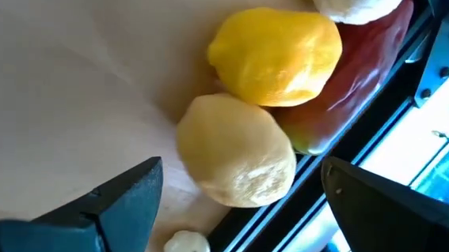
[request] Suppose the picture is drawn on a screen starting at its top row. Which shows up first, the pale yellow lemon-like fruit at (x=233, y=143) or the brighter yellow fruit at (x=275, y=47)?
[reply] the brighter yellow fruit
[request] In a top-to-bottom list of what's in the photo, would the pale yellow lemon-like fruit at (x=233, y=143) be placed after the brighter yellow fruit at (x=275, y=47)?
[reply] yes
